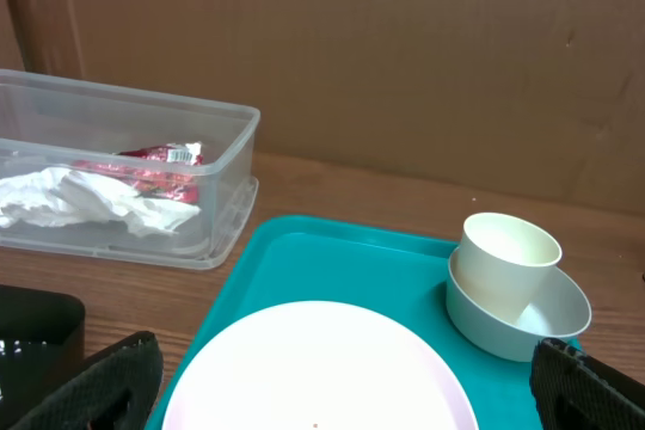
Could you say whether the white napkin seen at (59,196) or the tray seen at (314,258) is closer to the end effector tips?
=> the tray
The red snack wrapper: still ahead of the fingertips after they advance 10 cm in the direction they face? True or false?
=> true
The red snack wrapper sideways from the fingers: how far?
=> 15.8 cm to the left
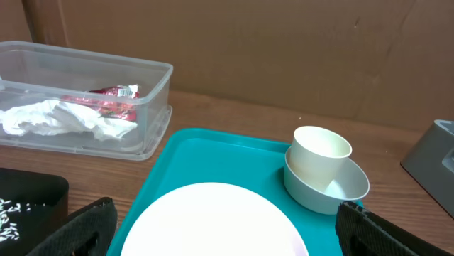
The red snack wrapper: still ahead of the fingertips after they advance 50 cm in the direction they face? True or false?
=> false
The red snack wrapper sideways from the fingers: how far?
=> 16.0 cm to the left
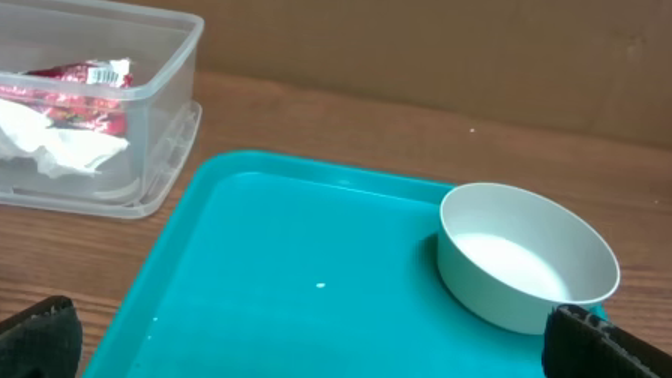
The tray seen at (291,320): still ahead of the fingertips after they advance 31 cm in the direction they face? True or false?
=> false
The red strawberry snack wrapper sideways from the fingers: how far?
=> 15.8 cm to the left
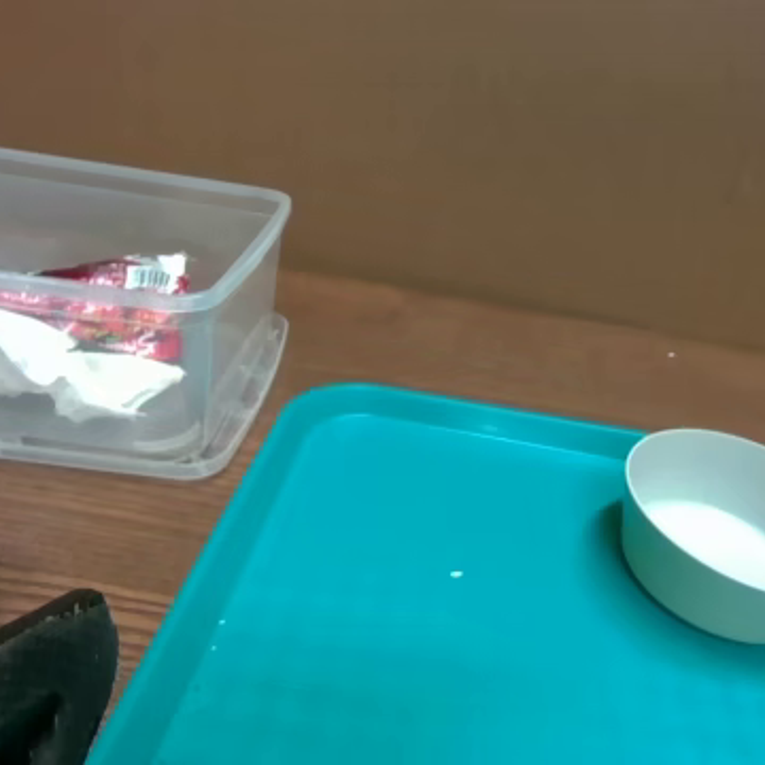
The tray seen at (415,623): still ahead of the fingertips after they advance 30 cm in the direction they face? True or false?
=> false
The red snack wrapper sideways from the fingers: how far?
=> 15.6 cm to the left
